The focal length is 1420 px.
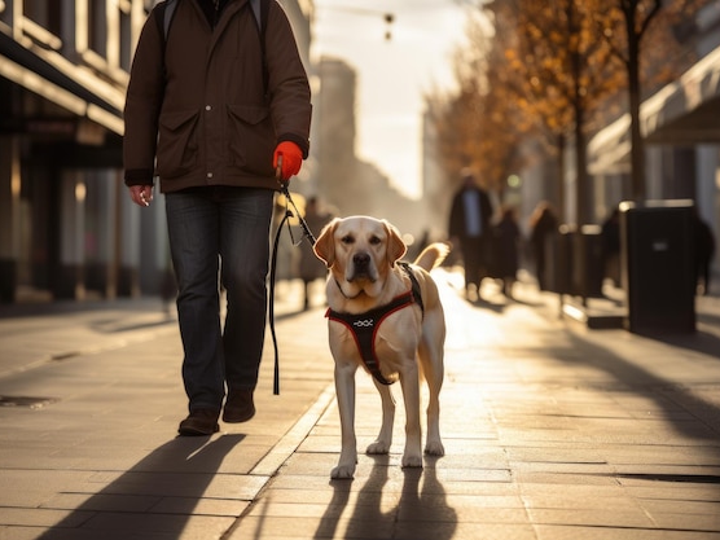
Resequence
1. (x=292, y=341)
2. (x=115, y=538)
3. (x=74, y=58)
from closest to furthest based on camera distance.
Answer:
(x=115, y=538) < (x=292, y=341) < (x=74, y=58)

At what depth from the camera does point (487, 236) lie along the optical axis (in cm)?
2228

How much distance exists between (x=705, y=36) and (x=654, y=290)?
2673 centimetres

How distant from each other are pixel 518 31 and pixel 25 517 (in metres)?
24.6

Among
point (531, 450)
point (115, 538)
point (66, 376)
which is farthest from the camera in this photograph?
point (66, 376)

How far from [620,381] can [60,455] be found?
4.34 metres

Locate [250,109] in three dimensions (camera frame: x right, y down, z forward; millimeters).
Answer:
(-501, -735, 6505)

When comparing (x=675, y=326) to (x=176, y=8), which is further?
(x=675, y=326)

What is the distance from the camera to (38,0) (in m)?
23.1

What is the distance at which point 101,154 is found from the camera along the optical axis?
25.5 metres

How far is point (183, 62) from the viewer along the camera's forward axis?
6.51 m

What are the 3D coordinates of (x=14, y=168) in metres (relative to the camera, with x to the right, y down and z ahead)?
(-5.50, -1.61, 22.62)

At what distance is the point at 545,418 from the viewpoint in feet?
23.0

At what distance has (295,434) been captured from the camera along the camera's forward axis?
6.28 m

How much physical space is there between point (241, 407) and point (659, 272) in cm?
758

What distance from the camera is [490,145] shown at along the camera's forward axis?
1940 inches

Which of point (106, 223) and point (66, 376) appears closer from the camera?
point (66, 376)

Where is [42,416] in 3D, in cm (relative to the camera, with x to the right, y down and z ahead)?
(-157, 72, 702)

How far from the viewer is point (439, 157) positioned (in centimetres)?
7697

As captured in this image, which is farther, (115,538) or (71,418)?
(71,418)

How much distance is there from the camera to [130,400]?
775 cm

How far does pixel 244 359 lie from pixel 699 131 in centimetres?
1871

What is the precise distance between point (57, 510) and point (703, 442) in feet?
9.67
